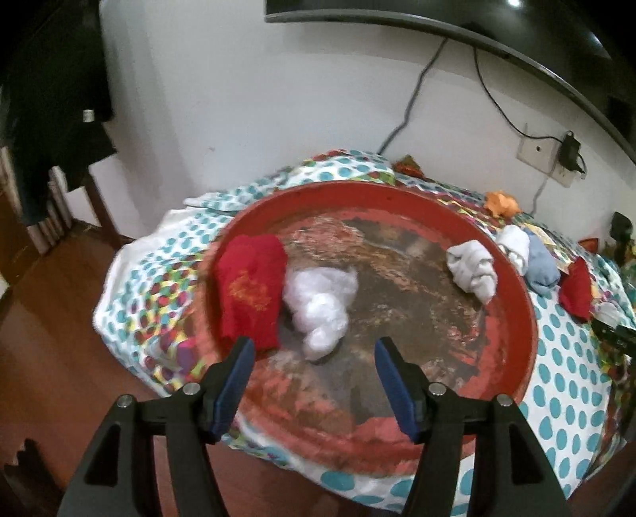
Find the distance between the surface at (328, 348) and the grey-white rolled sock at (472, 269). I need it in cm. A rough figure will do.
roughly 16 centimetres

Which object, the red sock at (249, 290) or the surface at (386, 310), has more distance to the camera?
The surface at (386, 310) is further away.

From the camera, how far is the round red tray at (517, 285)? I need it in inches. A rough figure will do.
Somewhere near 8 inches.

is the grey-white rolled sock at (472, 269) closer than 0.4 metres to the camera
Yep.

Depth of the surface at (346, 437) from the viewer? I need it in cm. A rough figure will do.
Looks like 14 centimetres.

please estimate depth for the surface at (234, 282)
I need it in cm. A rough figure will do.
Roughly 16 centimetres.

